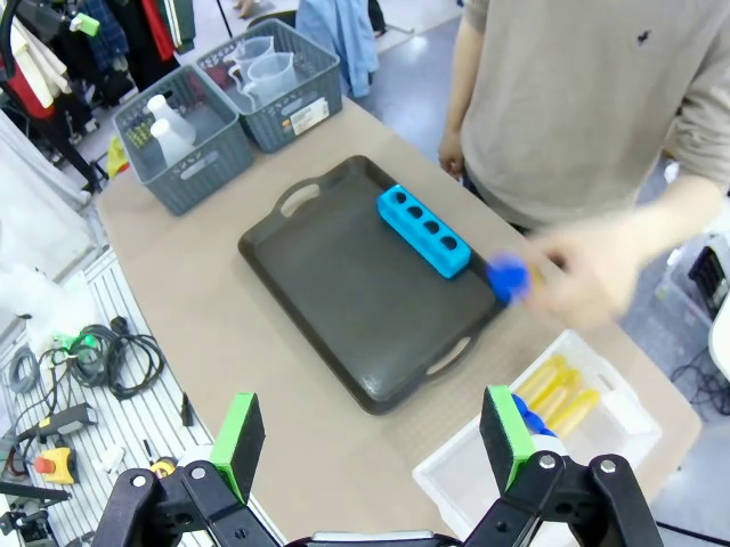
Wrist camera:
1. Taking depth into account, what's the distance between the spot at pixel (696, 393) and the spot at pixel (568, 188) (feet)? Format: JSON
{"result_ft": 4.4}
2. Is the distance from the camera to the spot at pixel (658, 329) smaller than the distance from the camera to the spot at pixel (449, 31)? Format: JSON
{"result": true}
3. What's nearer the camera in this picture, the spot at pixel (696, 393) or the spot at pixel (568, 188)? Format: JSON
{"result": "spot at pixel (568, 188)"}
